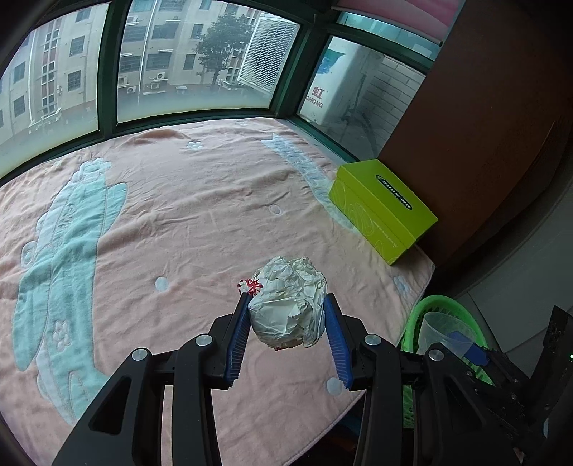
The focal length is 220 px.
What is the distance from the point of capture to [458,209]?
1.239 feet

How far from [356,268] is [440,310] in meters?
0.21

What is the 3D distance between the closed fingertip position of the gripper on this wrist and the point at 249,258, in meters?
0.19

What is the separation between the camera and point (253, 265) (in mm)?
311

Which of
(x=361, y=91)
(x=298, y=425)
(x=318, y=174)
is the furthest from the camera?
(x=361, y=91)

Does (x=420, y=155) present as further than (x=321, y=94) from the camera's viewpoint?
No

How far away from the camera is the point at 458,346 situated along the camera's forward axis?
16.6 centimetres

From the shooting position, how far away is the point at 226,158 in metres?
0.46

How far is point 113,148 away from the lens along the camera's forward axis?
0.37 m

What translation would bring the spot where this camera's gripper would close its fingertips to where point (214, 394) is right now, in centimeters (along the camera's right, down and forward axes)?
(-7.6, 12.6, 5.7)

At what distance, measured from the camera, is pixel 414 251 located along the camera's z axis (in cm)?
45.1

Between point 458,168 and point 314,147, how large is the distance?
1.424 feet

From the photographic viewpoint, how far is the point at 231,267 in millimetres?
298

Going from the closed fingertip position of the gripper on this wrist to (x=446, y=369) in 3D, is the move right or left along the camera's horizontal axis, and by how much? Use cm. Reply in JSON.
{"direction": "right", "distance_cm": 5.6}

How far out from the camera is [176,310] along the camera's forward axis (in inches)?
9.22

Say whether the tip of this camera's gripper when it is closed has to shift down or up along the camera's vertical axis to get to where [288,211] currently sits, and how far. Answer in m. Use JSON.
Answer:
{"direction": "up", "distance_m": 0.095}

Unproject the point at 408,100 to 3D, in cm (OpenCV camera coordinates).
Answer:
(64.6, -75.5, 84.3)

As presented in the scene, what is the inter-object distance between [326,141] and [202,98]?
446 millimetres

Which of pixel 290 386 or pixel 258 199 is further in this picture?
pixel 258 199

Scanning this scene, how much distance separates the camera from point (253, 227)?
0.36 m

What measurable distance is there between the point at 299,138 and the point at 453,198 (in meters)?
0.49

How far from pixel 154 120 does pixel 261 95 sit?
1.313 ft

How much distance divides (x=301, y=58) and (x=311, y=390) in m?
0.90

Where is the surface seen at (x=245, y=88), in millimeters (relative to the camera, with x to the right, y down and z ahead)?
(-138, -538, 614)

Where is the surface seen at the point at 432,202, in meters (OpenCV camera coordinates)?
(0.338, -0.096, 0.422)

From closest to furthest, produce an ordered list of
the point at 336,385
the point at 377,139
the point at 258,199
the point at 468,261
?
the point at 336,385
the point at 258,199
the point at 468,261
the point at 377,139
